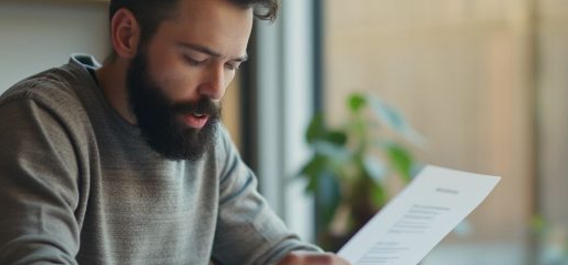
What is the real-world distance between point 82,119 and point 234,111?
1972 mm

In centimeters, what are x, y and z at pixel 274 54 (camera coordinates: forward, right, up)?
(362, -3, 26)

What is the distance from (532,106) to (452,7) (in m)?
0.40

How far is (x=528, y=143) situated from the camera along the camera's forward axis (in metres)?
3.22

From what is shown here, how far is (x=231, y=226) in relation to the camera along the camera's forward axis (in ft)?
5.65

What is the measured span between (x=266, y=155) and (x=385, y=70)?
51 centimetres

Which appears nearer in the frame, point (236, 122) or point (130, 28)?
point (130, 28)

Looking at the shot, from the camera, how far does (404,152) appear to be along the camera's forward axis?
3.23 m

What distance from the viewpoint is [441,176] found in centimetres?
124

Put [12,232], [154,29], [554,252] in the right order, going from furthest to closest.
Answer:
[554,252]
[154,29]
[12,232]

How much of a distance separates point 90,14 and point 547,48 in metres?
1.41

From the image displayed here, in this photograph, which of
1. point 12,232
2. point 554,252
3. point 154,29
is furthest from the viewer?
point 554,252

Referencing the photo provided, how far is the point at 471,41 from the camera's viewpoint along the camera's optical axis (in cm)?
328

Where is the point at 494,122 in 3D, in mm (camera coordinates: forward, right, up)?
(3263, 648, 31)

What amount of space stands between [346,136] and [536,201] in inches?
24.1

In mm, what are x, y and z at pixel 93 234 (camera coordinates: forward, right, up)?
(1448, -260, -139)

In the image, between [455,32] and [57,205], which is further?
[455,32]

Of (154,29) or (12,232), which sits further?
(154,29)

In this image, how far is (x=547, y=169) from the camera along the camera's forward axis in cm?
320

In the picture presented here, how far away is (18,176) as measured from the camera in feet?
4.08

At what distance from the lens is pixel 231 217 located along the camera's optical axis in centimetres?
172

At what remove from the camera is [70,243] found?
1237mm

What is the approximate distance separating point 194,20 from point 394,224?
0.40 m
